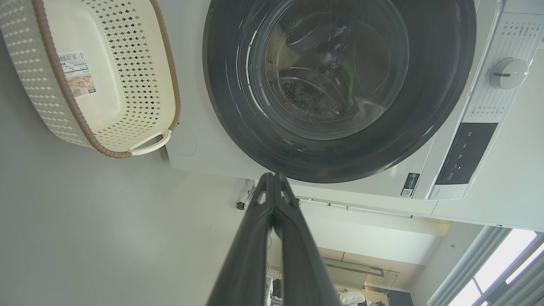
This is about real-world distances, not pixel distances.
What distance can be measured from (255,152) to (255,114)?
85 millimetres

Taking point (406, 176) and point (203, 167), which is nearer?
point (406, 176)

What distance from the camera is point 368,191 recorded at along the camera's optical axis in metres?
0.474

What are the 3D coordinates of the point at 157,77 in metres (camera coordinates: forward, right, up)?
(0.442, -0.244, 0.151)

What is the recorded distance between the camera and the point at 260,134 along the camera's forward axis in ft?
1.546

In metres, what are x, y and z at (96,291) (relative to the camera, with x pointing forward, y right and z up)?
(0.466, -0.411, -0.340)

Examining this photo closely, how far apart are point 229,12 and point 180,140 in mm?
331

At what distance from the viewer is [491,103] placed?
1.115ft

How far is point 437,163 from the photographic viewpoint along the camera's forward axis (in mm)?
410

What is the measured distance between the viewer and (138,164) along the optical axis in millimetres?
588

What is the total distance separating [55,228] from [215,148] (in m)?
0.350

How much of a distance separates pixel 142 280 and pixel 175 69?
0.629m

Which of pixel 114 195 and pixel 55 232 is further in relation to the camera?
pixel 114 195

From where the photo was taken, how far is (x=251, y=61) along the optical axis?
44.9 centimetres

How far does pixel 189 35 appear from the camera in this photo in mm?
436

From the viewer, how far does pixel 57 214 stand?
38.3cm

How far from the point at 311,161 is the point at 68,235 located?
20.70 inches

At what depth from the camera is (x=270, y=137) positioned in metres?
0.477

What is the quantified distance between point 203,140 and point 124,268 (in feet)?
1.361

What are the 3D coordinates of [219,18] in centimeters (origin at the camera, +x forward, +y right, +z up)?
(38.0, -9.6, 23.9)

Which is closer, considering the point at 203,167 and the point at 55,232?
the point at 55,232
